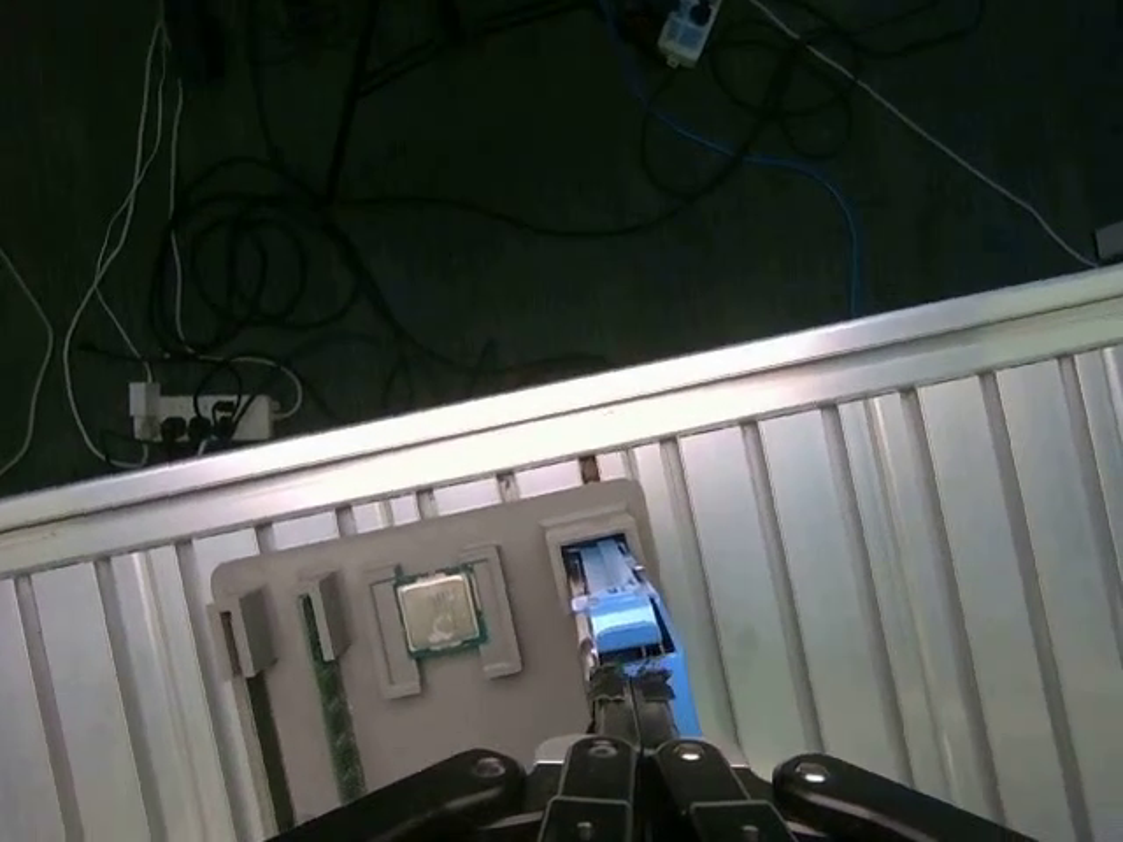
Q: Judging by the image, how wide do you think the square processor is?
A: 0.034 meters
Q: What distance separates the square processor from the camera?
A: 0.311 meters
